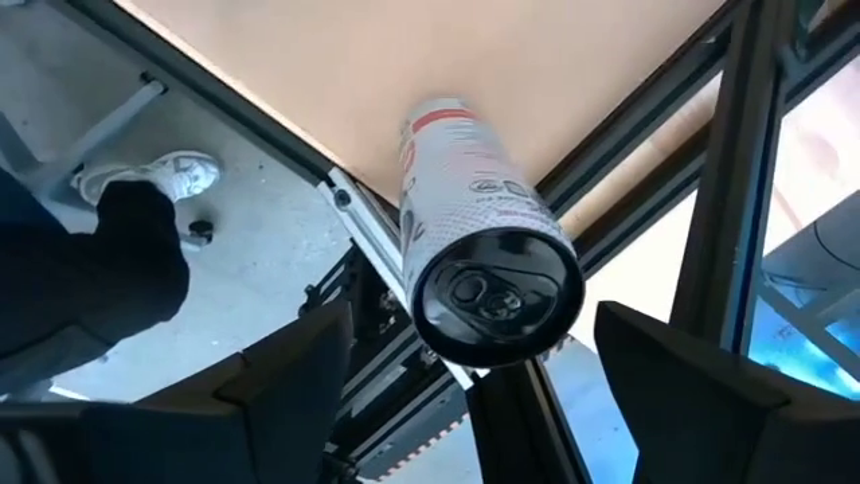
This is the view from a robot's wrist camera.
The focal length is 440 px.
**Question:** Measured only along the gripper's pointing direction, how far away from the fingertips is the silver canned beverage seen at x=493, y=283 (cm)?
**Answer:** 2.4 cm along the approach axis.

